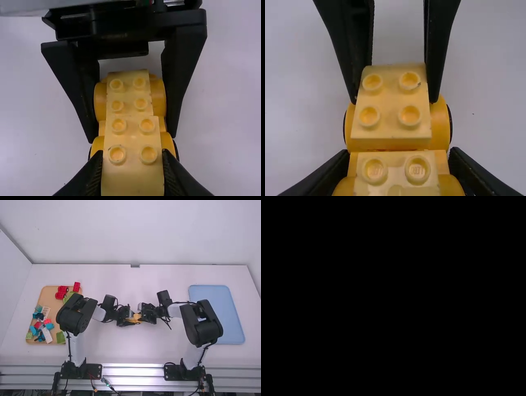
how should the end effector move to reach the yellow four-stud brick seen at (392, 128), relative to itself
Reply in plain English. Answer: About 3 millimeters to the left, 32 millimeters up and 15 millimeters back.
